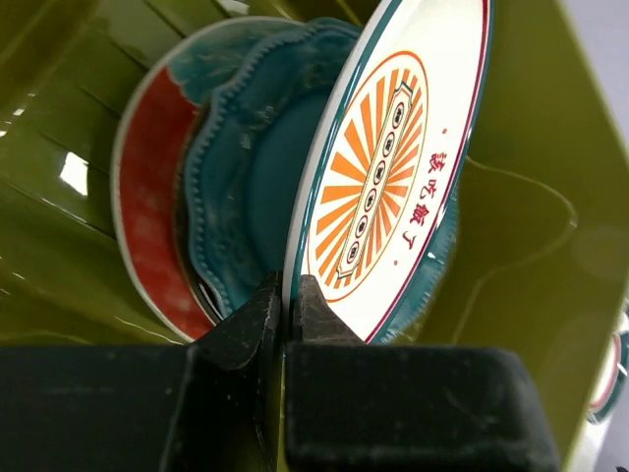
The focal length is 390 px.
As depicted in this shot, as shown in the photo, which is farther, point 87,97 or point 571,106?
point 571,106

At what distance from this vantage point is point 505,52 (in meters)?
0.231

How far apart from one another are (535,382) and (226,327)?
0.280m

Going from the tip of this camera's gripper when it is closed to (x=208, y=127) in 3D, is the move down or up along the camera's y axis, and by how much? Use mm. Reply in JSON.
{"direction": "up", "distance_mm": 68}

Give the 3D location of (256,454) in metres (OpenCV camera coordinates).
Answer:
(-0.010, 0.041, 0.073)

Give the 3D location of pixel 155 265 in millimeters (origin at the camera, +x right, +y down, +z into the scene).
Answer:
(-79, 13, 200)

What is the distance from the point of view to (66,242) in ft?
0.684

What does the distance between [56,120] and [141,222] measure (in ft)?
0.233

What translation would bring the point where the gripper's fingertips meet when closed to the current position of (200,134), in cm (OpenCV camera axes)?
(-4.3, -6.5, 2.7)

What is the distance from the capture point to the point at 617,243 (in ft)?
0.929

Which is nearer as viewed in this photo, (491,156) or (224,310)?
(224,310)

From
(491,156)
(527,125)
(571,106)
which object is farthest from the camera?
(491,156)

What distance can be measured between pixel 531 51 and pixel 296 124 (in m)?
0.147

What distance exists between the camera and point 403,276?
0.239 metres

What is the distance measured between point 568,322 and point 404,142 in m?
0.211

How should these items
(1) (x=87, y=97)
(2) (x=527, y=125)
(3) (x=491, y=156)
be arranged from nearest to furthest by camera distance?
1. (1) (x=87, y=97)
2. (2) (x=527, y=125)
3. (3) (x=491, y=156)

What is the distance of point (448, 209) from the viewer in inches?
10.03

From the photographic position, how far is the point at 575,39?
20.7 centimetres

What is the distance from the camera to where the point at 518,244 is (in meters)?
0.336

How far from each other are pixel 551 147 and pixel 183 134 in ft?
0.831

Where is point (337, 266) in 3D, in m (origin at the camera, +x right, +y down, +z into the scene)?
(0.014, 0.012, 0.175)

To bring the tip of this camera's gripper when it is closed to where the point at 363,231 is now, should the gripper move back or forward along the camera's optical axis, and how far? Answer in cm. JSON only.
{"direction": "forward", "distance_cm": 3.6}

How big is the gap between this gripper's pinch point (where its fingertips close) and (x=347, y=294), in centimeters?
5.6

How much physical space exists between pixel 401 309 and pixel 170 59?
194mm

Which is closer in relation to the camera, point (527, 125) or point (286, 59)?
point (286, 59)

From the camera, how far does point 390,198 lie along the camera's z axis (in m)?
0.200

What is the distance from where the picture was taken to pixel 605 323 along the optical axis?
10.65 inches
